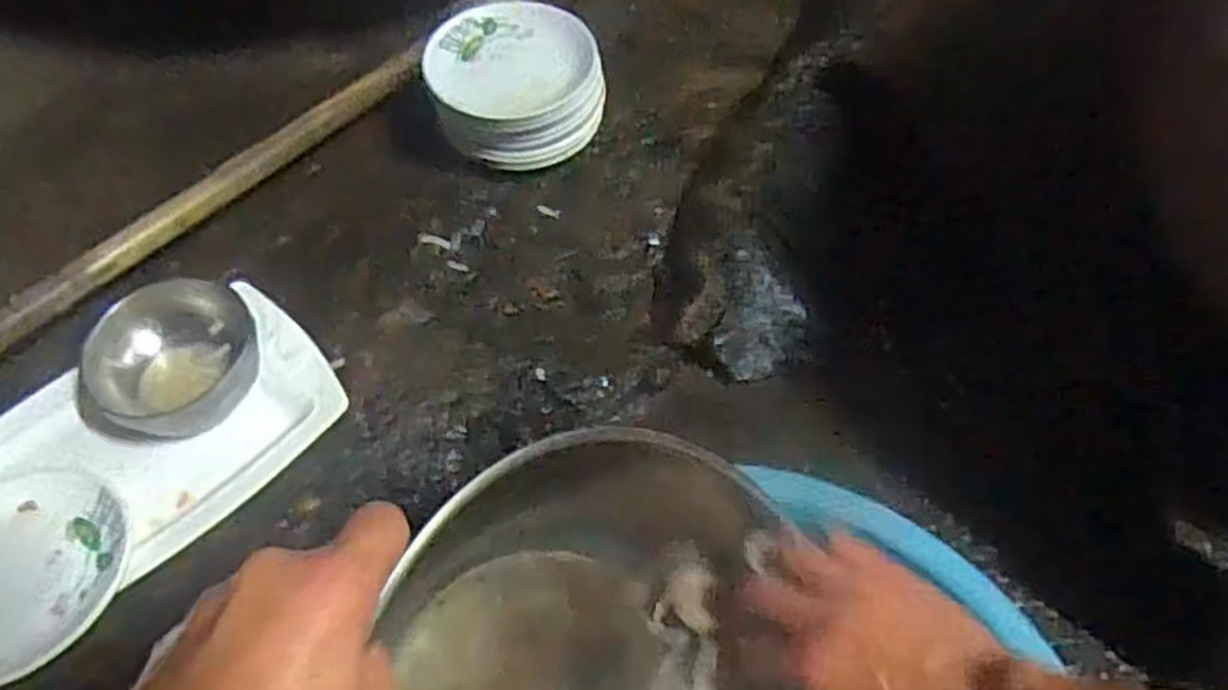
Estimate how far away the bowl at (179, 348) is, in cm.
63.2
